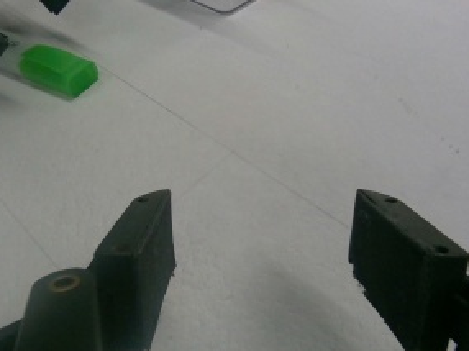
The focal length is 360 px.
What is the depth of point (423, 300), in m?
0.070
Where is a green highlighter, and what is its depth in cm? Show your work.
Pixel: (51, 68)
Endpoints: (21, 56), (92, 83)
Apparent size = √((92 − 21)² + (83 − 56)²) = 76 px
Actual size ≈ 4.3 cm
Depth = focal length × actual size / apparent size = 360 × 4.3 / 76 = 20.4 cm
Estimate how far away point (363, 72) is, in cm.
21.0
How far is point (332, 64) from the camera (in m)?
0.215
